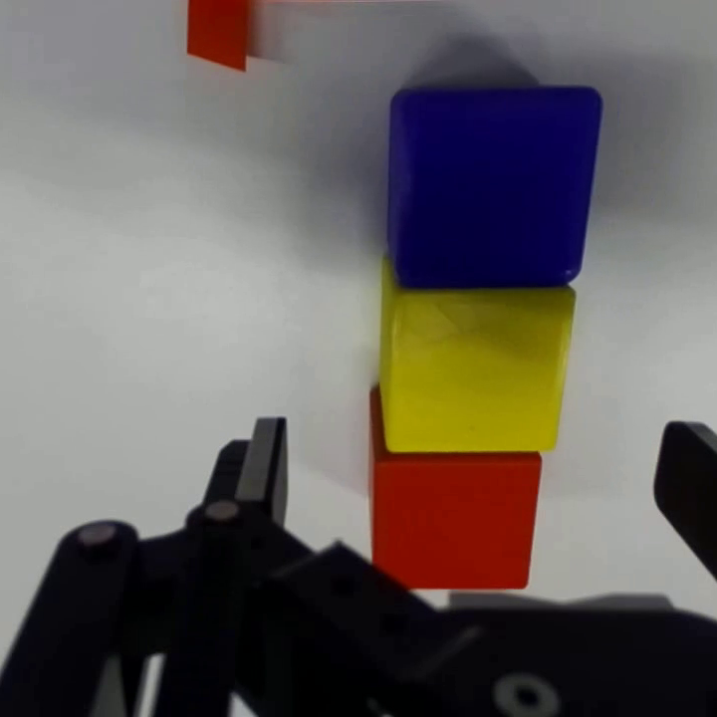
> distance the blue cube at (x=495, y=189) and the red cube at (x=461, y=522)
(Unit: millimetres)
Roughly 100 millimetres in a straight line.
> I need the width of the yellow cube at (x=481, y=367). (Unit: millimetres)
About 52 millimetres across.
